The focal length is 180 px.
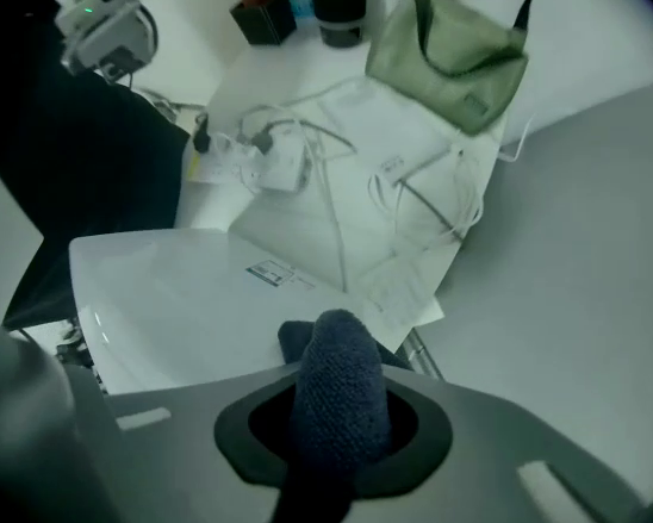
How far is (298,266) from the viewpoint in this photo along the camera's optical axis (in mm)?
313

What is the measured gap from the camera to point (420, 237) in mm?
264

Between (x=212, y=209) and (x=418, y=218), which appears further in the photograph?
(x=212, y=209)

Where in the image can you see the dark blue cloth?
(341, 361)

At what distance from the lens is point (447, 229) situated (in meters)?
0.245

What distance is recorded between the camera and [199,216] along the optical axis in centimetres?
34.7

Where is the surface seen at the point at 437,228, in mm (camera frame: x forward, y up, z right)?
(251, 55, 174)

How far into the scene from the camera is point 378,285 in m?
0.294

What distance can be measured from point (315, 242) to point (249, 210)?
140 millimetres

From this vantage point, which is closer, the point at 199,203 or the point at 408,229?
the point at 408,229

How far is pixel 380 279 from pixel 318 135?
0.256 m

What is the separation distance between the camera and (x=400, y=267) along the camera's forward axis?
0.282 meters

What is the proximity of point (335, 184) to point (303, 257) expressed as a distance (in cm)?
13.4

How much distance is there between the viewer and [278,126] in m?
0.253

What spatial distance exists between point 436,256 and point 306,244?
0.717 feet

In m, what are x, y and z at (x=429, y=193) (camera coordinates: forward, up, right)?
(0.242, 0.107, 0.155)

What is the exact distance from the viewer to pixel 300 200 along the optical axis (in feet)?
0.979
